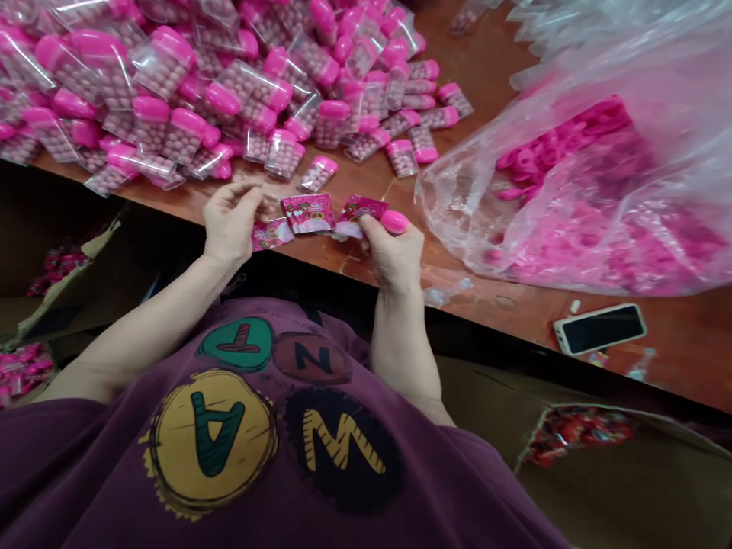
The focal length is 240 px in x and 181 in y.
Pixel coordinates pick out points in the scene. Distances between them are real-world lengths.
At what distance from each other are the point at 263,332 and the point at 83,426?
0.527ft

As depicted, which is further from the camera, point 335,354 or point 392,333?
point 392,333

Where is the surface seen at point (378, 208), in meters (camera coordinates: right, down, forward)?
(0.013, -0.110, 0.321)

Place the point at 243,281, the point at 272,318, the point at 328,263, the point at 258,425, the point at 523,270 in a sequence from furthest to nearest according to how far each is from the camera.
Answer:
the point at 523,270
the point at 243,281
the point at 328,263
the point at 272,318
the point at 258,425

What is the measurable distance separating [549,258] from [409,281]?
0.300 m

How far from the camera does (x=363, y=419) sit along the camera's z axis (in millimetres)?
211

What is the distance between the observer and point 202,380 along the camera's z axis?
152 millimetres

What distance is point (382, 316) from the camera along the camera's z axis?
35.2 cm

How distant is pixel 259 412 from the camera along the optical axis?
16.5 centimetres

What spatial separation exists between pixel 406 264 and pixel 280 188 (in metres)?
0.242

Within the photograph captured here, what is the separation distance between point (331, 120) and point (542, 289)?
1.788 feet

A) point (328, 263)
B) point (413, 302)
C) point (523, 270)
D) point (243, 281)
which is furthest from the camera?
point (523, 270)

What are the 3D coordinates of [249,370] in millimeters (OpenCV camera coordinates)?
(-99, 113, 194)

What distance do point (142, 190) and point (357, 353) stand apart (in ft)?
1.556

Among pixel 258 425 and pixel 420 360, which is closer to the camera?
pixel 258 425

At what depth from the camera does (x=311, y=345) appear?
28.9 cm

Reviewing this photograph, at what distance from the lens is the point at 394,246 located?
0.322 meters

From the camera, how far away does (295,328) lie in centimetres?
30.4

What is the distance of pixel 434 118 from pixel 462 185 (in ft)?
0.539

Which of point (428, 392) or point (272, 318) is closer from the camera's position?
point (272, 318)

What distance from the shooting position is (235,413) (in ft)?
0.509

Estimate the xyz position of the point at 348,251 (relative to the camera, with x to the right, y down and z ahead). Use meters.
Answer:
(-0.029, -0.049, 0.403)

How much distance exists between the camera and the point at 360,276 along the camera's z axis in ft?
1.319
